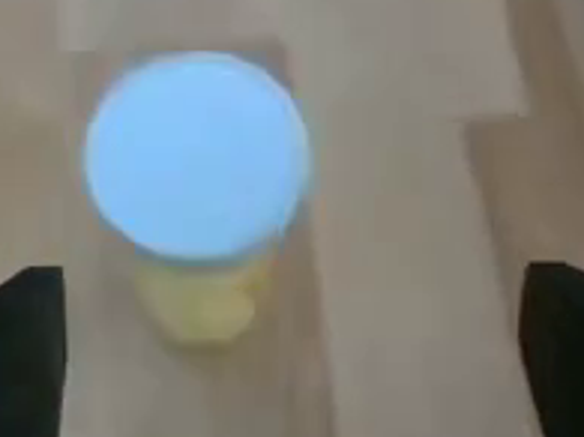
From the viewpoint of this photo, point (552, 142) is 7.2 inches away.
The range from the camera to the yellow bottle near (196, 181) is 4.4 inches.
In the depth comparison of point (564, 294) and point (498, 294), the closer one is point (564, 294).
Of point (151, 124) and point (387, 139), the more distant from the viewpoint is point (387, 139).
